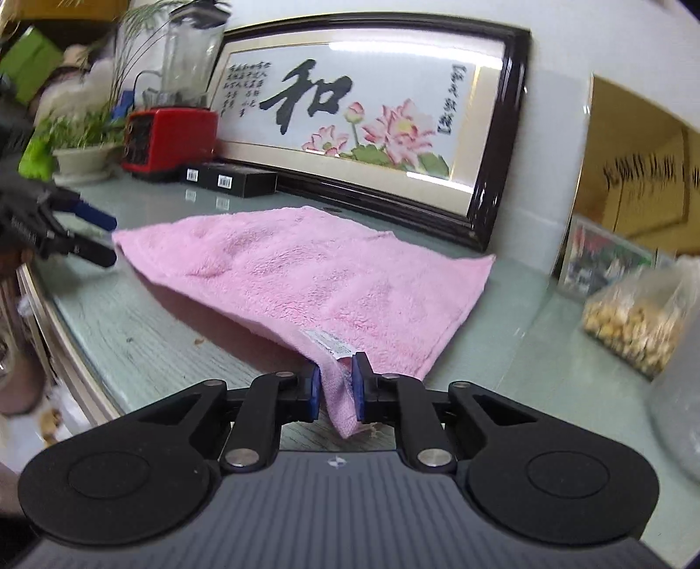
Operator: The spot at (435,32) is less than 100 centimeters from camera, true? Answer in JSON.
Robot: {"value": true}
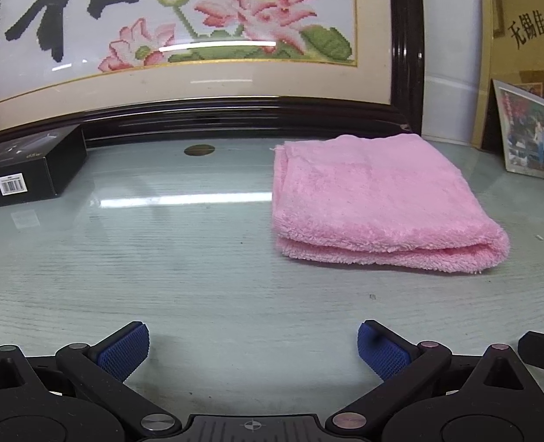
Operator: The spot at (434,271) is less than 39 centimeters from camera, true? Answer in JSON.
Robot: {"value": true}
